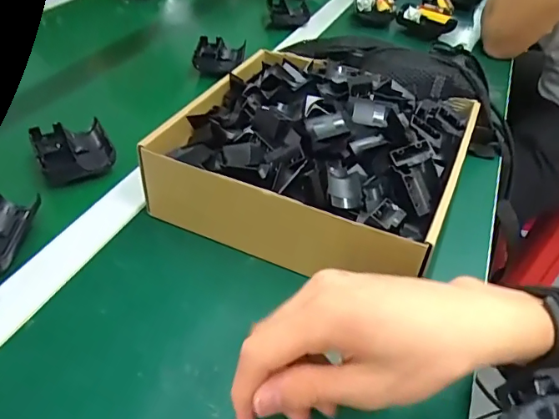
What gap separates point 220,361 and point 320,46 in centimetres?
38.2

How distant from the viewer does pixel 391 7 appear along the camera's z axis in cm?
77.2

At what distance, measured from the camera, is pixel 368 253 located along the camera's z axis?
0.331 meters

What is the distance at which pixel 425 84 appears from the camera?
0.509 m

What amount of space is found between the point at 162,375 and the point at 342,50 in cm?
40.6

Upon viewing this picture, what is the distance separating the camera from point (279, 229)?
0.353 metres

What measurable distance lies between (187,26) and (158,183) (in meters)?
0.955

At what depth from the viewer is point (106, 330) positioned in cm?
33.1

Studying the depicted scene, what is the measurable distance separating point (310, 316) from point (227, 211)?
6.22 inches

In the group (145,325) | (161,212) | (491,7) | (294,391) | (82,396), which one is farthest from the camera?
(491,7)

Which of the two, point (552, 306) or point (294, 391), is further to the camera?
point (552, 306)

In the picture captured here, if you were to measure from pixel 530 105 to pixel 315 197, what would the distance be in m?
0.664

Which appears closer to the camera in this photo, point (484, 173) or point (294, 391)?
point (294, 391)

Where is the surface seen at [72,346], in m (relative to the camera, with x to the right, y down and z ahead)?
(-0.139, 0.092, 0.318)

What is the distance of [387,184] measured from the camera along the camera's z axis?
1.192 feet

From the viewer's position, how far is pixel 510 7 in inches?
26.65

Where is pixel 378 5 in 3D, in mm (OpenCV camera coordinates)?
(165, -341, 793)

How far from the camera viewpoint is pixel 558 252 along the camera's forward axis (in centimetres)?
92.6

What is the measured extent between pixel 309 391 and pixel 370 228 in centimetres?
12.2

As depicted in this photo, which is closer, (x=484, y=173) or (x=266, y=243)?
(x=266, y=243)

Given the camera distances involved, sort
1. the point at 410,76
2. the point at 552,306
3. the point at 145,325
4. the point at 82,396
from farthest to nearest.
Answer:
the point at 410,76 > the point at 145,325 > the point at 82,396 > the point at 552,306

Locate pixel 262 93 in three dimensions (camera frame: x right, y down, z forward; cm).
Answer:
(-1.5, -10.3, 42.1)

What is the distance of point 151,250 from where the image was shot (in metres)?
0.390
